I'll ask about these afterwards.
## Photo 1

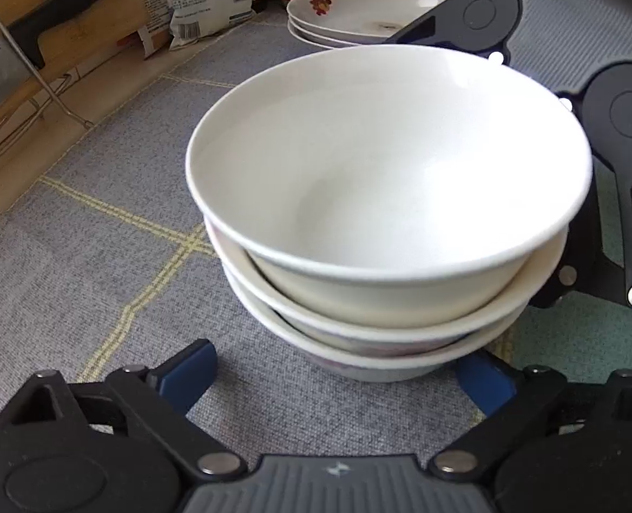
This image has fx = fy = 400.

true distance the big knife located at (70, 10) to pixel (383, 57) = 27.1 centimeters
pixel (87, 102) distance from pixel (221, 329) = 29.4 centimeters
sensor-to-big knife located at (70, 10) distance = 23.2 centimeters
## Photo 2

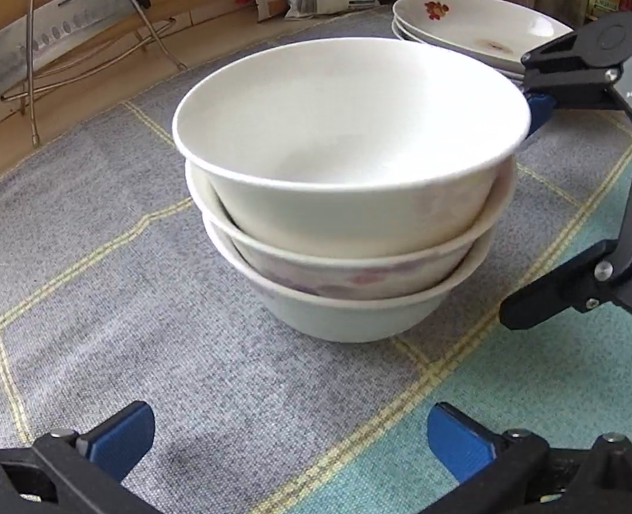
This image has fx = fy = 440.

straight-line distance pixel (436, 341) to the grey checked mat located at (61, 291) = 18.1 centimeters
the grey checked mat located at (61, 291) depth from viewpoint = 19.5 centimeters
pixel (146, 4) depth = 30.8 centimeters
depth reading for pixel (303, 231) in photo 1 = 13.5 centimeters
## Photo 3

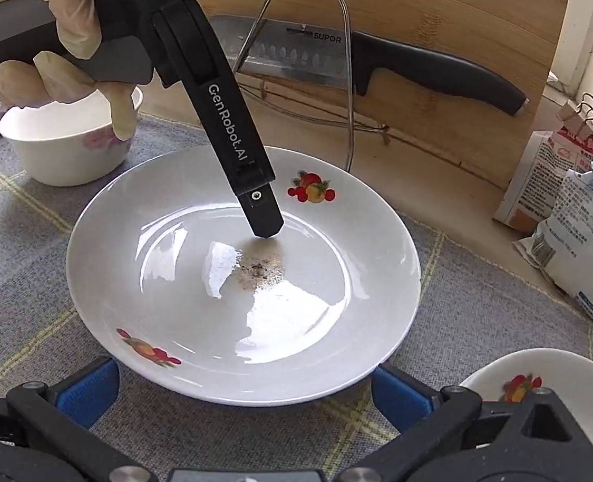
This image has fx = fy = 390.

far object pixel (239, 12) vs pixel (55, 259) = pixel (239, 12)
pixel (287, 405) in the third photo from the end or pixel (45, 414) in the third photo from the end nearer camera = pixel (45, 414) in the third photo from the end
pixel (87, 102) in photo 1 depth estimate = 31.9 centimeters
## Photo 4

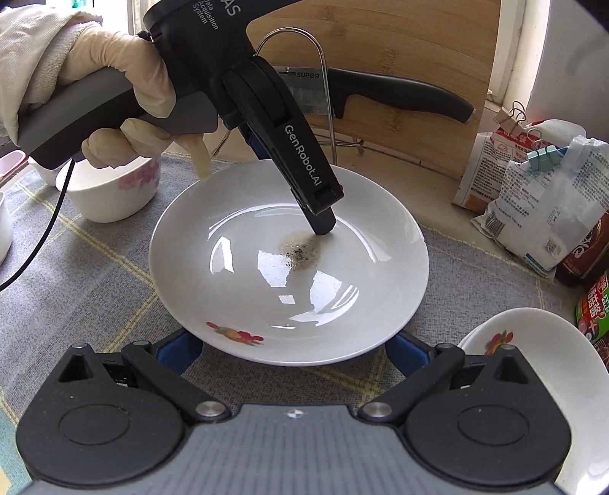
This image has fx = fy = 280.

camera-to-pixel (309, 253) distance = 20.0 centimeters
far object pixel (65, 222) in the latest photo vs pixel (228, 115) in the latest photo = pixel (65, 222) in the latest photo
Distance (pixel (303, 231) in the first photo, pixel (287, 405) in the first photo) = 6.4 centimeters
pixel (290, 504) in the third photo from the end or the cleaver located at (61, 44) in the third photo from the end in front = pixel (290, 504) in the third photo from the end
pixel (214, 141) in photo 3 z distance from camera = 15.2 centimeters
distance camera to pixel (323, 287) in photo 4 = 18.1 centimeters
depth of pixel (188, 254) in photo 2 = 20.6 centimeters
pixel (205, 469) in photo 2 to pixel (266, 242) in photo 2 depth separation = 2.4 centimeters
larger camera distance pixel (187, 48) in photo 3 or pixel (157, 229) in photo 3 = pixel (157, 229) in photo 3
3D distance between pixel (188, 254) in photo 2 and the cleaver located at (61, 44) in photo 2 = 23.6 centimeters
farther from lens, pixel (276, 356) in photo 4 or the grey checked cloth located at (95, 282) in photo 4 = the grey checked cloth located at (95, 282) in photo 4
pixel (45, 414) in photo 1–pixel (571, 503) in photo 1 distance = 10.7 centimeters
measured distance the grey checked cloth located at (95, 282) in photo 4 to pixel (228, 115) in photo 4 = 15.4 centimeters
